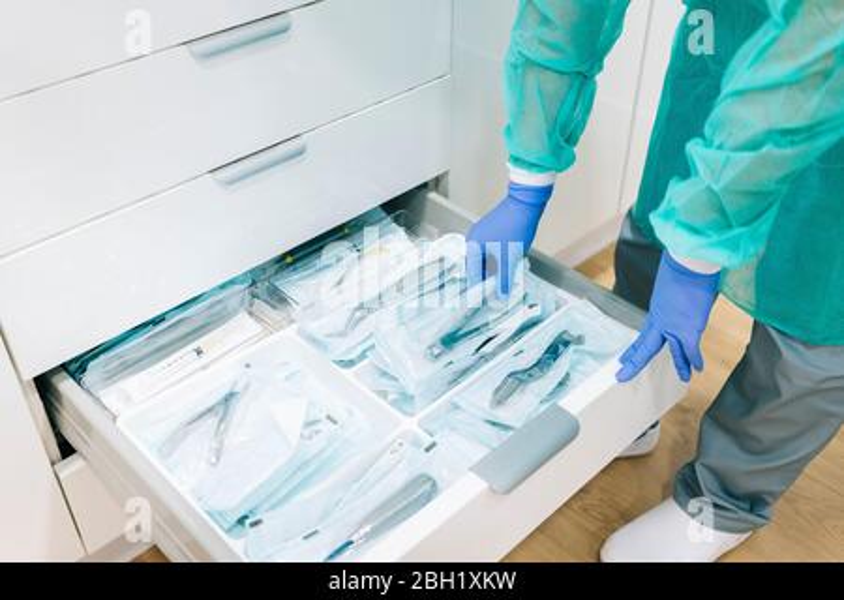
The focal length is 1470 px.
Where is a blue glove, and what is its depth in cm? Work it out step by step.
Position in the image: (674, 319)
Edge pixels: (625, 381), (696, 272)
Size in the image = √((696 − 625)² + (381 − 272)²) = 130 px
Actual size ≈ 14.6 cm
Distance = focal length × actual size / size in the image = 1470 × 14.6 / 130 = 165.1 cm
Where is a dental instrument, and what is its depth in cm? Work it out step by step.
Position in the image: (389, 512)
Edge pixels: (325, 561), (436, 480)
Size in the image = √((436 − 325)² + (561 − 480)²) = 137 px
Actual size ≈ 14.7 cm
Distance = focal length × actual size / size in the image = 1470 × 14.7 / 137 = 157.7 cm
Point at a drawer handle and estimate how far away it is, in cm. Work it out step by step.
Position in the image: (527, 449)
Edge pixels: (486, 482), (572, 415)
Size in the image = √((572 − 486)² + (482 − 415)²) = 109 px
Actual size ≈ 11.6 cm
Distance = focal length × actual size / size in the image = 1470 × 11.6 / 109 = 156.4 cm
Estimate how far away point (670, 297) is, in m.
1.644
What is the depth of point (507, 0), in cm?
193.4
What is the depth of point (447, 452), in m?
1.662
